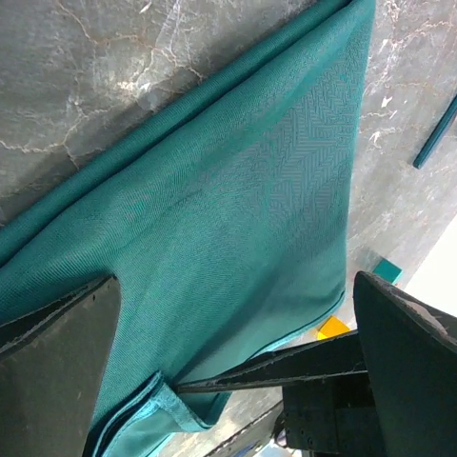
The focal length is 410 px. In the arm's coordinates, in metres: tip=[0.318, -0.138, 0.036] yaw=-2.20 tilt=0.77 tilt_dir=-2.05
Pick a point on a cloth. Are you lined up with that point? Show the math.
Cloth: at (202, 213)
Going straight down, the gripper lands at: (181, 239)
Offset right in the image ~ 0.011 m
Offset up in the image ~ 0.007 m
Image right, in the arm's axes = (cos(yaw), sin(yaw)) = (cos(-2.20), sin(-2.20)) = (-0.589, -0.808)
Image up, in the arm's axes = (-sin(yaw), cos(yaw)) = (0.808, -0.589)
Move = offset right * image right + offset up * image up = 0.011 * (-0.589, -0.808) + 0.007 * (0.808, -0.589) = (-0.001, -0.013) m
New position = tip + move = (0.318, -0.138) + (-0.001, -0.013) = (0.317, -0.151) m
Length of the move = sqrt((-0.001)**2 + (-0.013)**2) = 0.013 m
Lined up (within 0.02 m)? 0.013 < 0.02, so yes
